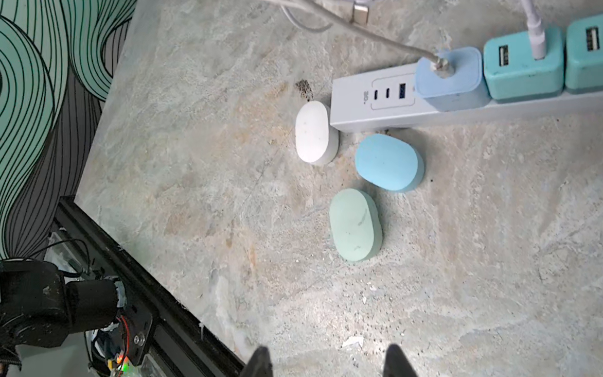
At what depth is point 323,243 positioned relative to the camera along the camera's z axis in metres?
0.34

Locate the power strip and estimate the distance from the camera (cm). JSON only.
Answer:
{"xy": [511, 112], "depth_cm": 24.4}

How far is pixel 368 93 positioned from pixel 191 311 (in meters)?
0.33

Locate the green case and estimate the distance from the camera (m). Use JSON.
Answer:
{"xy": [354, 234], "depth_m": 0.294}

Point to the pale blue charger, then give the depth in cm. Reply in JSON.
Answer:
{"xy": [449, 86], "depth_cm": 21.6}

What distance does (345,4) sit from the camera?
1.197 feet

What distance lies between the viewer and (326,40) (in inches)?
14.75

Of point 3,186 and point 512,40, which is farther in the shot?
point 3,186

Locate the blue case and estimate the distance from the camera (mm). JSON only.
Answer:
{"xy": [388, 163], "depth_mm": 284}

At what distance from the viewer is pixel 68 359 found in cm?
60.2

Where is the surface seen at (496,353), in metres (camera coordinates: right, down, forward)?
(0.140, 0.109, 0.248)

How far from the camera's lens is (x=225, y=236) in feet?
1.40

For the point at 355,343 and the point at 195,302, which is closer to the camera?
the point at 355,343

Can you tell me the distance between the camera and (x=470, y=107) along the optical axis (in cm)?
23.8

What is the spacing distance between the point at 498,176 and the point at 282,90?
0.25 meters

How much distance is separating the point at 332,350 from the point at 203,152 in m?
0.29

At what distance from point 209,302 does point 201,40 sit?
346mm

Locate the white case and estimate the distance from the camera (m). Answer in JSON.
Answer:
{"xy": [316, 130], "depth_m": 0.333}

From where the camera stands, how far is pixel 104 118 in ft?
2.15

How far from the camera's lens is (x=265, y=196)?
1.304ft

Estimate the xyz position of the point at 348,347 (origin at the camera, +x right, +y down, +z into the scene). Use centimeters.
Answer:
(4.3, 13.1, 31.5)

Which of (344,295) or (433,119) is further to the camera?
(344,295)
